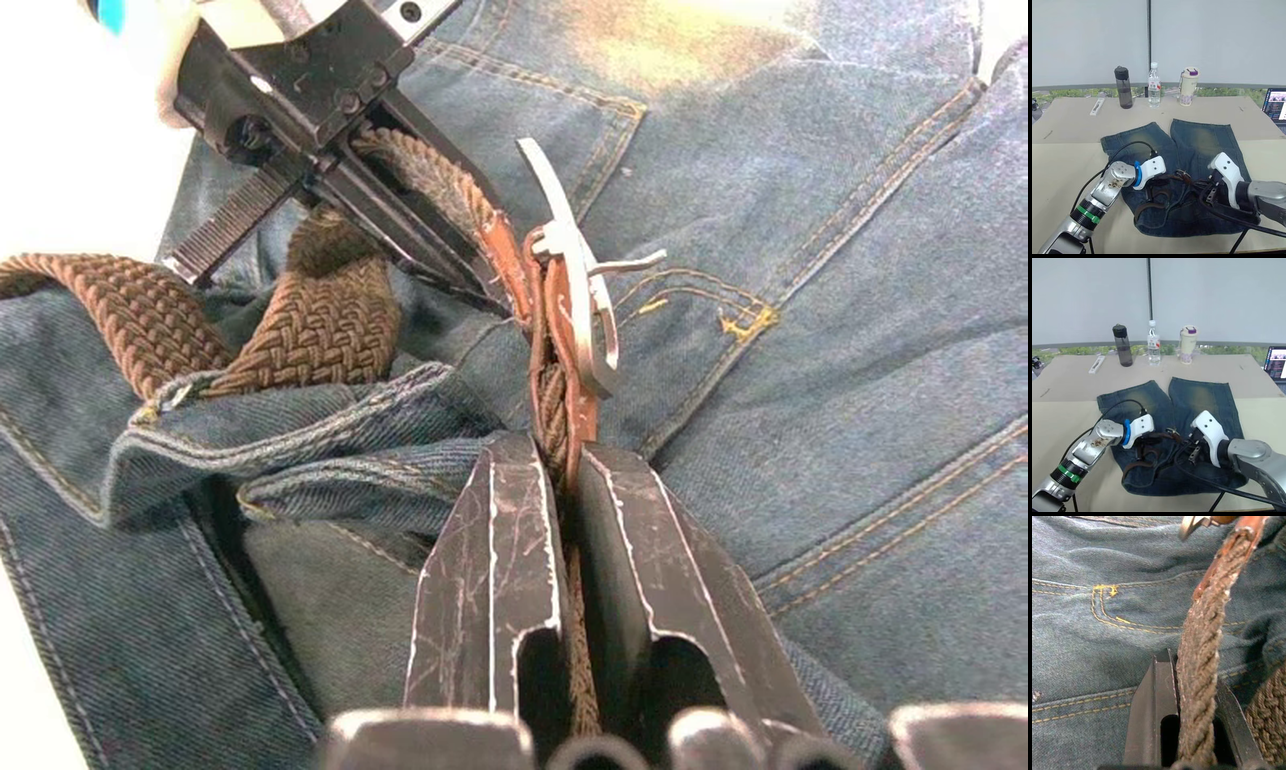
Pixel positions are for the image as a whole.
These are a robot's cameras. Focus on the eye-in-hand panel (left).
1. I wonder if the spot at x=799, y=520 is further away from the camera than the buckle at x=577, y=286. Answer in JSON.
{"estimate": true}
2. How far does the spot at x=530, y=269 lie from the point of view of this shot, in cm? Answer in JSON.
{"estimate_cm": 10}
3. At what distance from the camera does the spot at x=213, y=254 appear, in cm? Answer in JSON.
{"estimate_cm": 17}
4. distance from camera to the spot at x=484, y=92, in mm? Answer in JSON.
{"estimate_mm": 255}
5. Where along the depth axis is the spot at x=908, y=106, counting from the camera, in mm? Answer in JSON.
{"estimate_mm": 217}
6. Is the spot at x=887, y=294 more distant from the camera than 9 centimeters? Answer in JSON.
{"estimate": true}
